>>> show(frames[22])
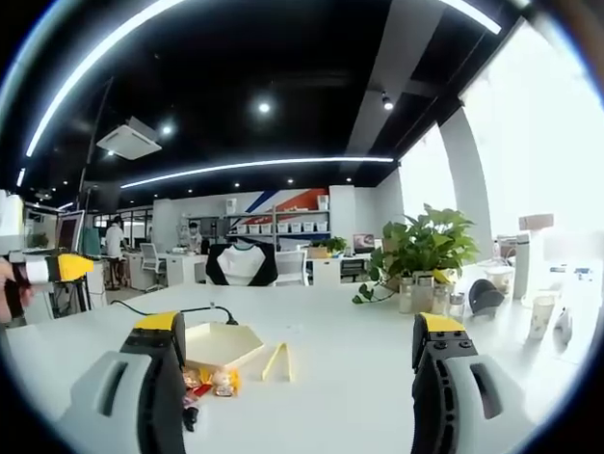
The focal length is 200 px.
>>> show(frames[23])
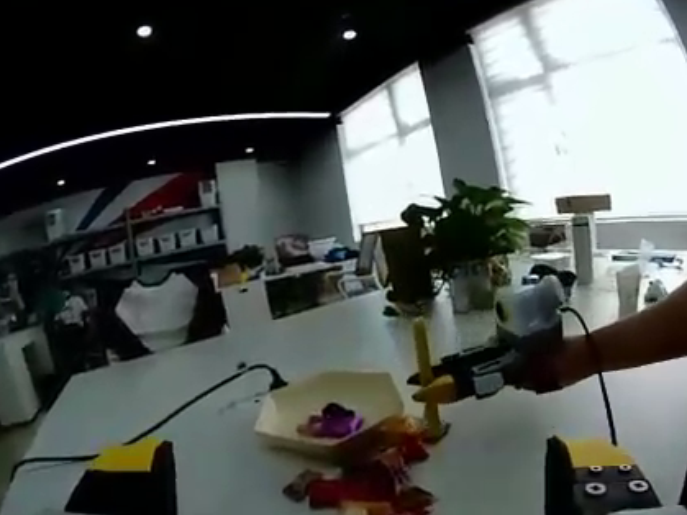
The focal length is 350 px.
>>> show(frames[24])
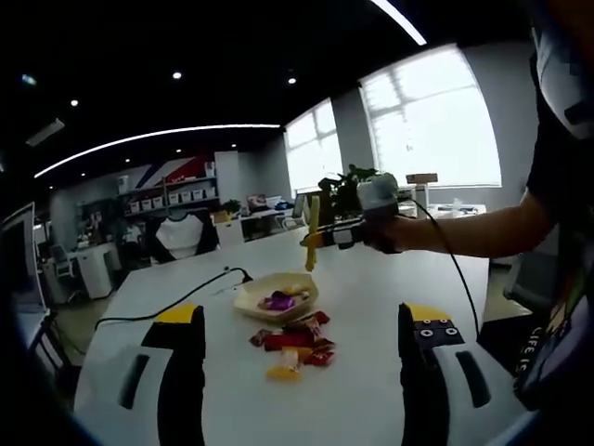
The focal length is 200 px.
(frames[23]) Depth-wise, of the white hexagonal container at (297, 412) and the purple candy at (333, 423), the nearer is the purple candy.
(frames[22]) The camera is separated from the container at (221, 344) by 0.39 meters.
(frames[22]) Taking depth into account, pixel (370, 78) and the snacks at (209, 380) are 2.60 meters apart.
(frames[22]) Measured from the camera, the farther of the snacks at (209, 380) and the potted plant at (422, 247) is the potted plant.
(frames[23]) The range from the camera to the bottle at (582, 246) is 0.91 meters.
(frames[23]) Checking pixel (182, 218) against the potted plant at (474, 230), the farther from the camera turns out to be pixel (182, 218).
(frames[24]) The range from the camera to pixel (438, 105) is 1.56 meters.
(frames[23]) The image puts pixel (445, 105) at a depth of 2.80 meters.
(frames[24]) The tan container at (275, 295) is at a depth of 0.46 meters.
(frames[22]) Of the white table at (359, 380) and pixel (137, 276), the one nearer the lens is the white table at (359, 380).
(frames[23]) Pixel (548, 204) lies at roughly 2.19 meters from the camera.
